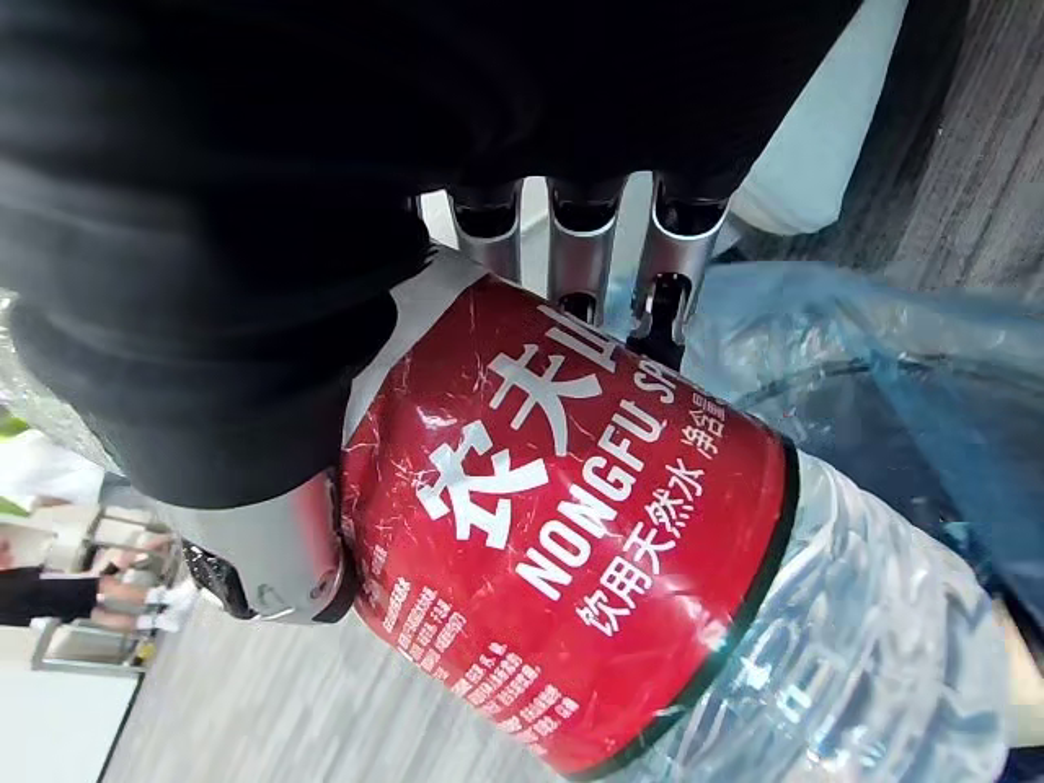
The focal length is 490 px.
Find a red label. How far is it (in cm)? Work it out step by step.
Location: (563, 513)
Edges: (362, 421), (733, 640)
Apparent size = sqrt((733 - 362)**2 + (640 - 421)**2) = 431 px
Real size ~ 6.5 cm
Depth = focal length * real size / apparent size = 490 * 6.5 / 431 = 7.4 cm
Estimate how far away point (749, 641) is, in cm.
7.2
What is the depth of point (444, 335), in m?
0.080
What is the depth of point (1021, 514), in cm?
14.2
